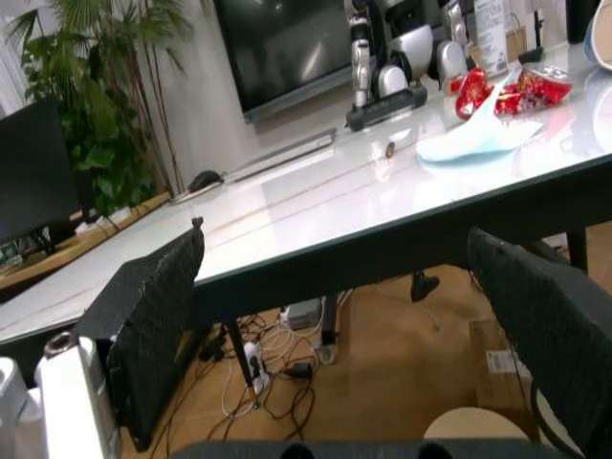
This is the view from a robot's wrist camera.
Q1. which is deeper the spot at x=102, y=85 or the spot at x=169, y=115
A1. spot at x=169, y=115

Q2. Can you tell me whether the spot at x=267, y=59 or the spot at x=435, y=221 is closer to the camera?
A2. spot at x=435, y=221

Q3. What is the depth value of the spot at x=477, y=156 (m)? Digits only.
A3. 0.31

